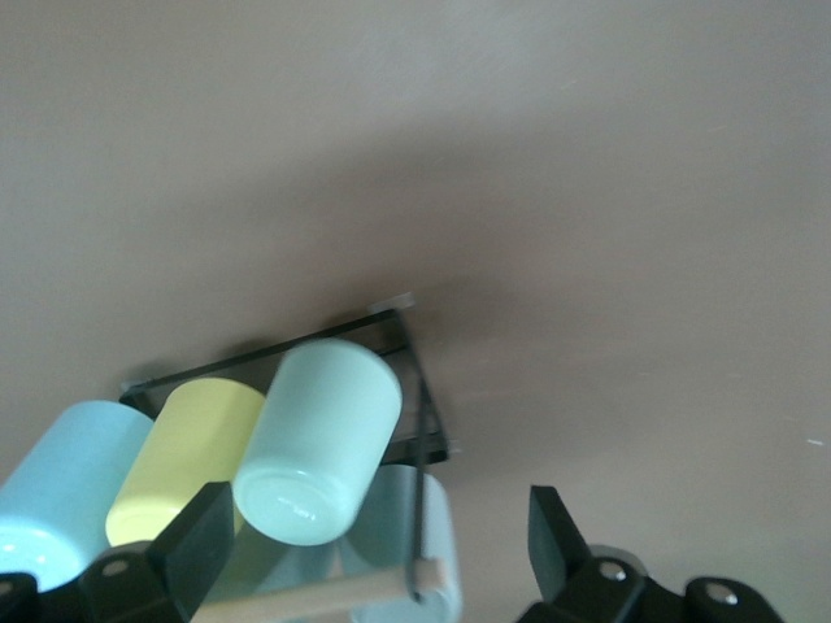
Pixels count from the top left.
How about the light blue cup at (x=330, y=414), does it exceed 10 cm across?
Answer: nope
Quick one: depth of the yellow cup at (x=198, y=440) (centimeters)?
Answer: 25.0
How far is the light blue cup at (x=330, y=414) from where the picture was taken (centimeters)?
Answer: 23.9
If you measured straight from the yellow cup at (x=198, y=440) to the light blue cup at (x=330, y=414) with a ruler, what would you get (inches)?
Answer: 2.8
